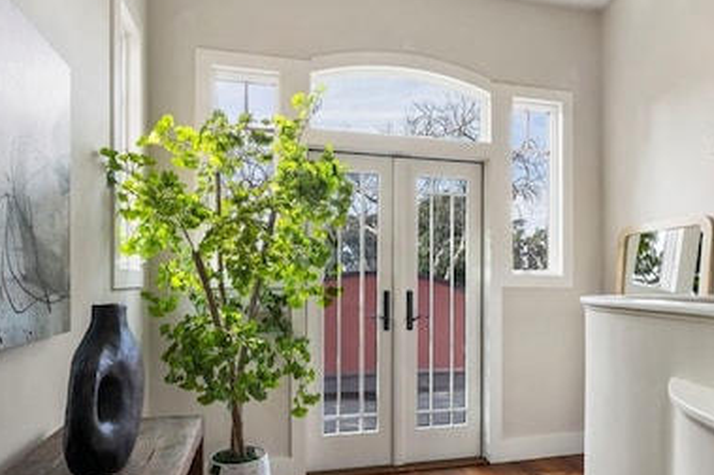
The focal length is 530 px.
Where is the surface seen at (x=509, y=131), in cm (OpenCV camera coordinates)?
(109, -74, 373)

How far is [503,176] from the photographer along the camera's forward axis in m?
3.69

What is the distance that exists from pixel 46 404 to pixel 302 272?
1.33 m

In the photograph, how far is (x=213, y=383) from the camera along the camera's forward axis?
256 cm

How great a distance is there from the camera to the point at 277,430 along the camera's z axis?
318 cm

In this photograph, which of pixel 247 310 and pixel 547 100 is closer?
pixel 247 310

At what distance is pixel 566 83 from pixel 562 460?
107 inches

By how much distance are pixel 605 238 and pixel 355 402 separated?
218 cm

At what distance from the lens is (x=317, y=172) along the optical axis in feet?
8.84

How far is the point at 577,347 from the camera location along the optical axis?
146 inches

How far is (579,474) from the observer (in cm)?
320

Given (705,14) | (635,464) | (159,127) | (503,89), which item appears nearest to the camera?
(635,464)

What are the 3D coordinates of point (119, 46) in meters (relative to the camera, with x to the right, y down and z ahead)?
(-1.11, -0.90, 2.70)

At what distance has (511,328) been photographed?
141 inches

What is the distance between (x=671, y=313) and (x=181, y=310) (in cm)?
258

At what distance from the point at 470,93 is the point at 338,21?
101cm

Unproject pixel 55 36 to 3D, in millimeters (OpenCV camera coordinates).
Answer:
(-873, -579, 1683)

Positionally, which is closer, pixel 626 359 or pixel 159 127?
pixel 626 359

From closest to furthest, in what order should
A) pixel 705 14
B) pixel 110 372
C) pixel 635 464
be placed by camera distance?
pixel 110 372 → pixel 635 464 → pixel 705 14

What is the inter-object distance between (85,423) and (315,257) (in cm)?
168

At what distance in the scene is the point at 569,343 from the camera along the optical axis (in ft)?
12.1

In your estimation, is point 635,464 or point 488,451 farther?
point 488,451

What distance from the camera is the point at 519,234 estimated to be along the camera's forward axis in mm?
3762
